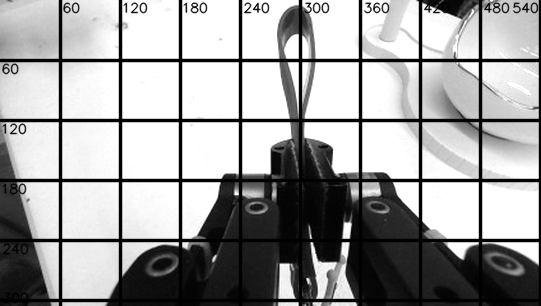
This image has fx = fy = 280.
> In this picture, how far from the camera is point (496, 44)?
The distance between the lens and point (496, 44) is 0.255 m.
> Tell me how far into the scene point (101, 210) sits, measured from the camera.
From the look of it, point (101, 210) is 0.228 m from the camera.
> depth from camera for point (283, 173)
From the viewpoint of this photo, point (283, 173) is 0.093 m away.
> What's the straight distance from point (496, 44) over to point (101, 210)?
The segment joining point (496, 44) and point (101, 210) has a length of 0.381 m.
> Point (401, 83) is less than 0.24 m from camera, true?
Nope
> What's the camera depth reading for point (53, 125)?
Seen from the camera, point (53, 125) lies at a depth of 0.287 m.
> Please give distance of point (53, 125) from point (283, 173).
Between point (53, 125) and point (283, 173), the distance is 0.304 m.
